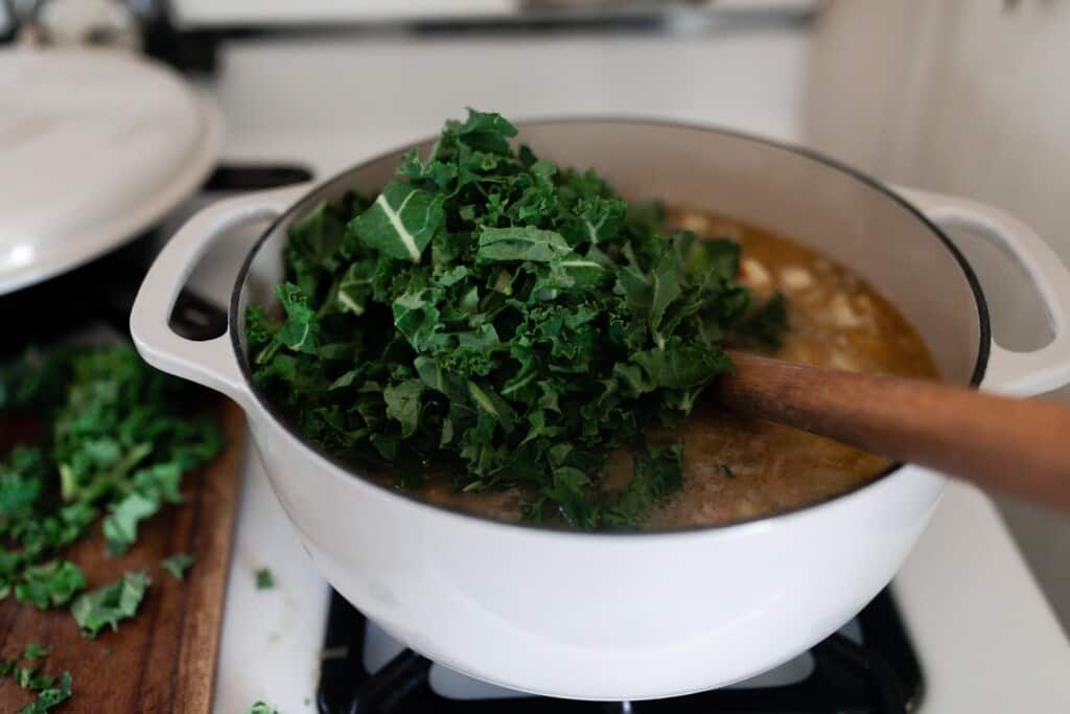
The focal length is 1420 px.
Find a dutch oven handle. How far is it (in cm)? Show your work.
Location: (176, 276)
Edges: (171, 372), (231, 199)
Size in pixels = √((231 − 171)² + (372 − 199)²) = 183 px
True size ≈ 6.5 cm
Depth = focal length × true size / size in pixels = 1420 × 6.5 / 183 = 50.4 cm
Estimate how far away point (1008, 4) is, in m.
0.601
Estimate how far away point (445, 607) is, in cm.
44.2
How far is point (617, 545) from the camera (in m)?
0.408
